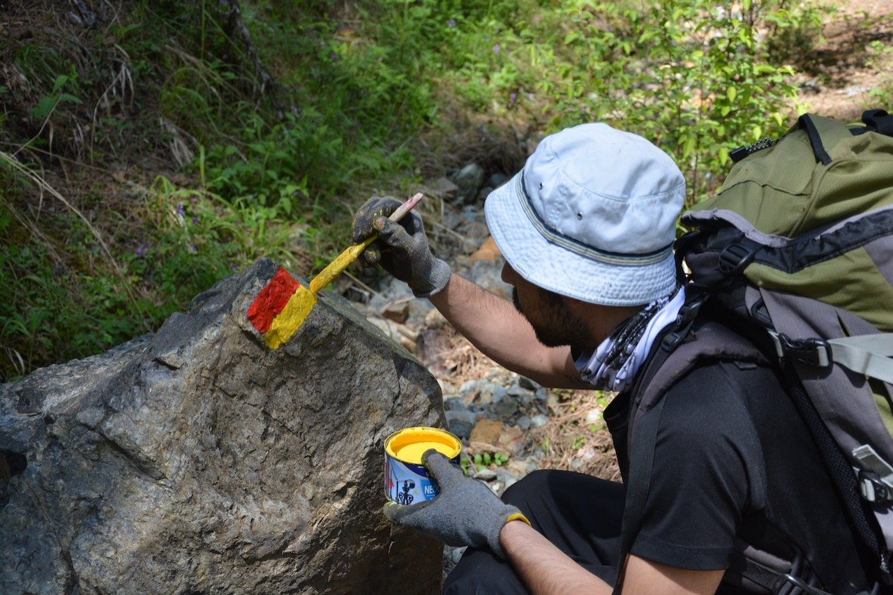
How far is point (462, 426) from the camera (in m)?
3.619
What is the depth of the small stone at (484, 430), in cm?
359.8
